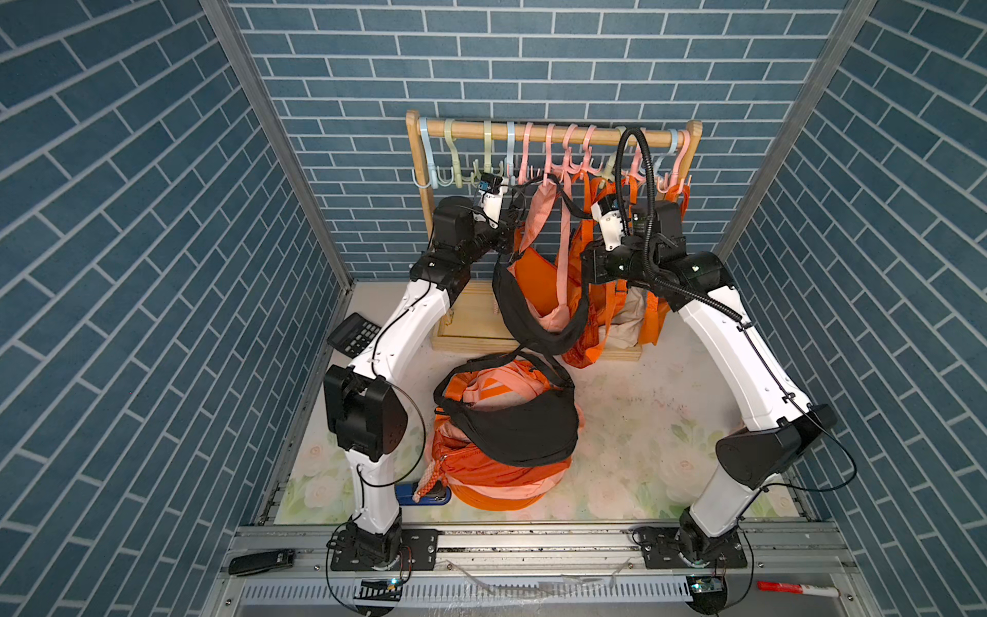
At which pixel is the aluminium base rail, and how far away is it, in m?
(794, 573), 0.773 m
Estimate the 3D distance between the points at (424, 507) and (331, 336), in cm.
52.9
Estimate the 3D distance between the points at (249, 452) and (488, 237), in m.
0.684
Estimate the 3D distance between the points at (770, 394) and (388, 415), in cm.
47.7
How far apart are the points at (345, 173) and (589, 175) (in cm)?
62.8
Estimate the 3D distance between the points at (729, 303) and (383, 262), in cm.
101.7
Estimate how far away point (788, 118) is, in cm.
87.0
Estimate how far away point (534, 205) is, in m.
0.859
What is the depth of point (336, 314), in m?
1.206
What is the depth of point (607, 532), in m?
0.785
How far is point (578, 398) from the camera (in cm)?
96.9
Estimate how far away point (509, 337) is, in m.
0.966
